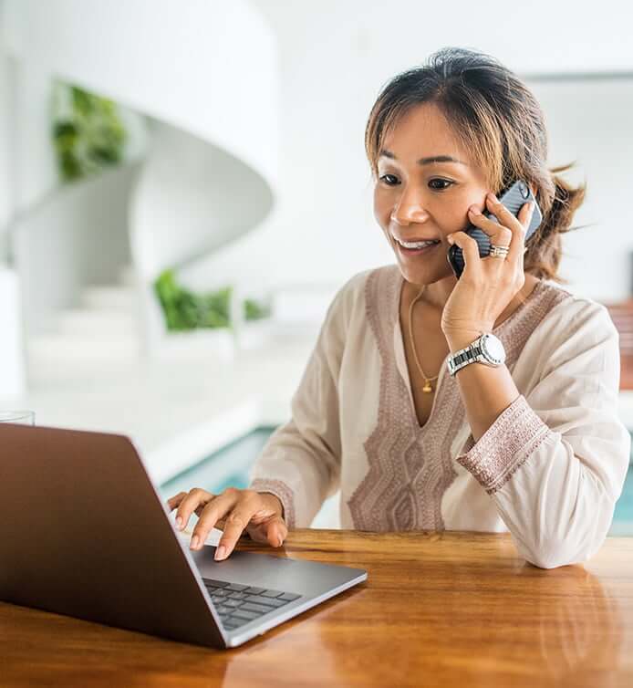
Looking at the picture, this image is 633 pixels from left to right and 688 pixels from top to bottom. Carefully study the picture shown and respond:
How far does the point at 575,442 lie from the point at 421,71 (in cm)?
64

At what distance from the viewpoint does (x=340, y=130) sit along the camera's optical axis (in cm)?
1090

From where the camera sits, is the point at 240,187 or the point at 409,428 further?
the point at 240,187

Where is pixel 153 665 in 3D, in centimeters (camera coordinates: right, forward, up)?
(-14, 87, -28)

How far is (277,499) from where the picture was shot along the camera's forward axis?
57.8 inches

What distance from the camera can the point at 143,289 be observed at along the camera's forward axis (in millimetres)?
9547

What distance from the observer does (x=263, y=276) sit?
11.4 meters

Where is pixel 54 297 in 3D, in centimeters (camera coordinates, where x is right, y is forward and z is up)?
(-276, 1034, 48)

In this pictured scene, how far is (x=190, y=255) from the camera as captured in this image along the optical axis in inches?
426

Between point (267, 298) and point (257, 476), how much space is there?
32.3 ft

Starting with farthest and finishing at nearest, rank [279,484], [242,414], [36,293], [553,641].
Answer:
[36,293]
[242,414]
[279,484]
[553,641]

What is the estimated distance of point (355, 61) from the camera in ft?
35.3

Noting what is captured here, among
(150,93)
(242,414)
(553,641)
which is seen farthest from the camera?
(150,93)

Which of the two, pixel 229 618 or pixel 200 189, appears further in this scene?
pixel 200 189

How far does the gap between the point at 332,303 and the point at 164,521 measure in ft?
3.37

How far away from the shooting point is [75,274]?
10.7 meters

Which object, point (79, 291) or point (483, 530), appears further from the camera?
point (79, 291)

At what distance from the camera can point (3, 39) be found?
8.25 metres

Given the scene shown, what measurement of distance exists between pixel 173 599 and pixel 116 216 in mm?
10724

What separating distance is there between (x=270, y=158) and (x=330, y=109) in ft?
5.86

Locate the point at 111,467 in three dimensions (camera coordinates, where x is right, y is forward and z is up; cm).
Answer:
(-18, 85, -11)

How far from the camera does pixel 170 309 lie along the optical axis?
1016cm

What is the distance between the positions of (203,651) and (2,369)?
5526mm
